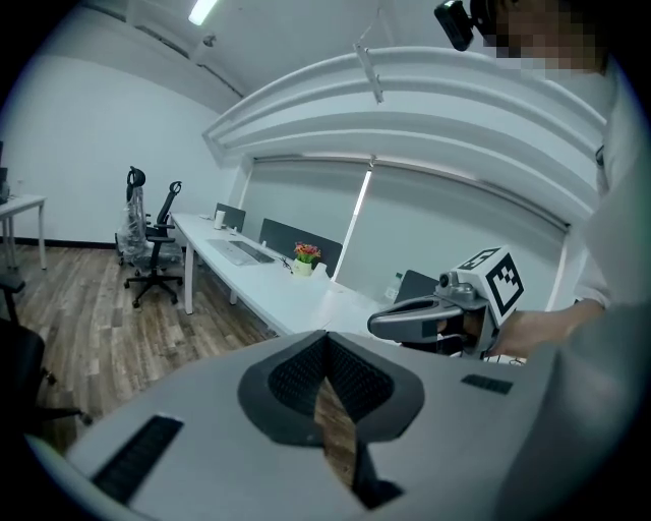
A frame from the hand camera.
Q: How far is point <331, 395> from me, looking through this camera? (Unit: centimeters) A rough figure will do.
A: 86
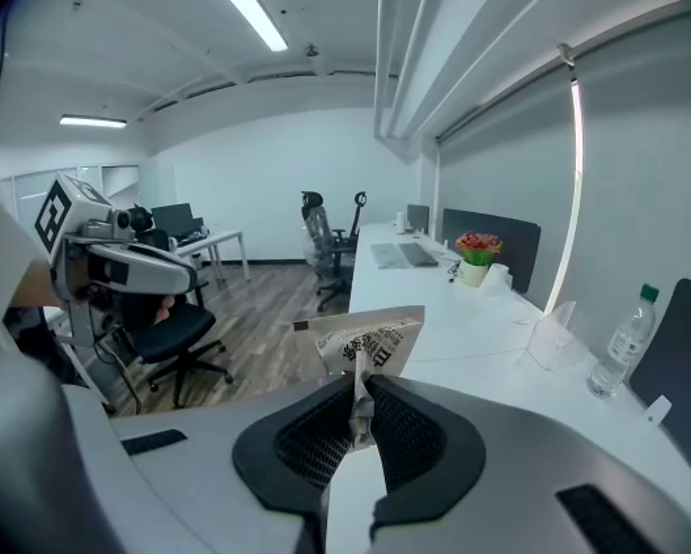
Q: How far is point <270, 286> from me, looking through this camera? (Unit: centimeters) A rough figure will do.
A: 264
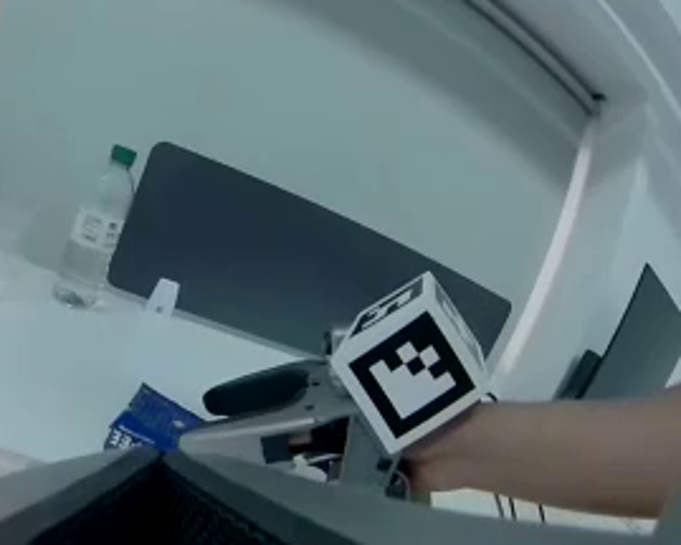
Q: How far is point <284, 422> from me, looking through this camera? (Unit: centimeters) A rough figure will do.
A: 24
